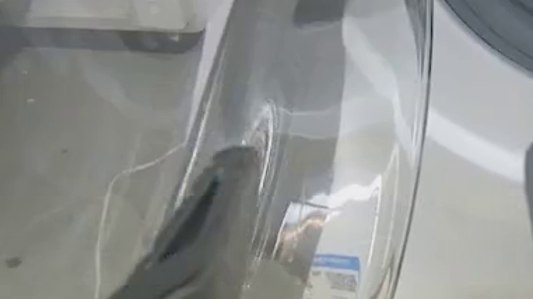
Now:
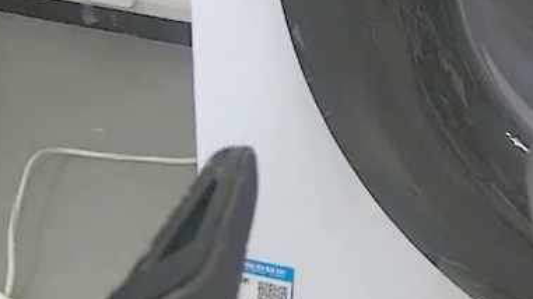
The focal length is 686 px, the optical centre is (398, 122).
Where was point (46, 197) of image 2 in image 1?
[130, 216]
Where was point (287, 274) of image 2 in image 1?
[352, 263]
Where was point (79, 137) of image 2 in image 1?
[154, 157]
